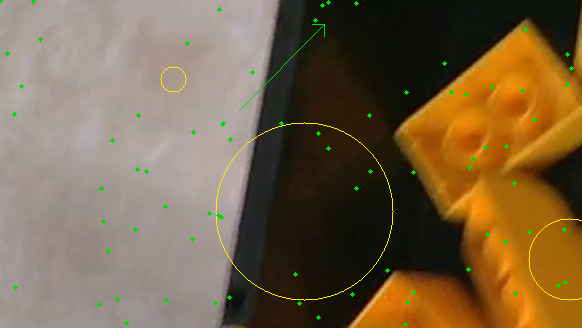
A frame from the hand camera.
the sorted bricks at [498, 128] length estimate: 0.051 m
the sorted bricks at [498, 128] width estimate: 0.033 m
